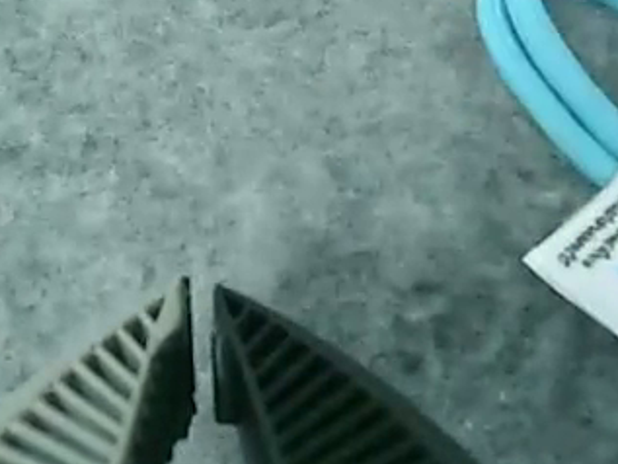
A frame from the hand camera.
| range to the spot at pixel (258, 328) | 4.8 inches. |
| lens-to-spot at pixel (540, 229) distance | 5.6 inches. |
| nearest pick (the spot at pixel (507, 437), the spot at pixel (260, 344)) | The spot at pixel (260, 344). |
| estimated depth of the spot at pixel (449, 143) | 5.8 inches. |
